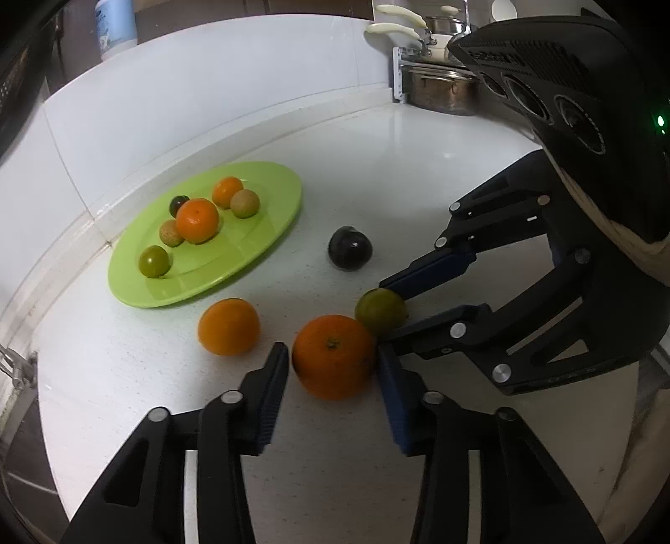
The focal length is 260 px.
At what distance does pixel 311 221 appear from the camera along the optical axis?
8.54 inches

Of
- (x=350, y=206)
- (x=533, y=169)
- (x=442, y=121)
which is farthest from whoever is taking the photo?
(x=442, y=121)

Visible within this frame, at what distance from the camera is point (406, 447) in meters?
0.062

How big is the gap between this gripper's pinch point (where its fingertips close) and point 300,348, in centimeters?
2.5

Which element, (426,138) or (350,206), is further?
(426,138)

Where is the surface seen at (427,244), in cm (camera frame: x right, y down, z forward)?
(7.4, -3.1, 18.8)

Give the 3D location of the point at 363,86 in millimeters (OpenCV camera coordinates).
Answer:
(73, -462, 470)

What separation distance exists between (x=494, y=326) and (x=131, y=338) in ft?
0.763

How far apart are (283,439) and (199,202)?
19.3cm

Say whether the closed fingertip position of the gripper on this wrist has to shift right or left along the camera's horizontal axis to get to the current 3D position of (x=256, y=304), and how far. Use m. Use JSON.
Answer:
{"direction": "left", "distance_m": 0.050}

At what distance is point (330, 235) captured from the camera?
0.203m

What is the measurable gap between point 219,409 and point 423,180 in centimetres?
27.3

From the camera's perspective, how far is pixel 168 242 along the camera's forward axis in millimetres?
203

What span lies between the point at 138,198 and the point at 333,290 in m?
0.311

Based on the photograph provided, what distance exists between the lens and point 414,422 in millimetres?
67

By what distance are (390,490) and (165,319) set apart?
0.604 ft

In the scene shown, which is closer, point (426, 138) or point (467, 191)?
point (467, 191)

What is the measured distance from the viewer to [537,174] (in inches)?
3.48

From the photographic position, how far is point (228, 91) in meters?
0.289

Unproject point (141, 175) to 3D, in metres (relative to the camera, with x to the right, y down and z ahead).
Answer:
(-0.265, -0.150, 0.262)

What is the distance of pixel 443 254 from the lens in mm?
121

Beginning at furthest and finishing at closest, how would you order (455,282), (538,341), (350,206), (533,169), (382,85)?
(382,85) → (350,206) → (455,282) → (533,169) → (538,341)

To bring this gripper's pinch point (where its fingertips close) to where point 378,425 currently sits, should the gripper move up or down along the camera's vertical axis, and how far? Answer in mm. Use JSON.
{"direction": "down", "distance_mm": 35}

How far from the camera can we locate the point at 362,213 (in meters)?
0.218

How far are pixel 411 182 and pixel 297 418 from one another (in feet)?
0.797

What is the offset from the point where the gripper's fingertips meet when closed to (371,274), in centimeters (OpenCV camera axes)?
(2.7, -4.1, 4.2)

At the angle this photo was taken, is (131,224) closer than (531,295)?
No
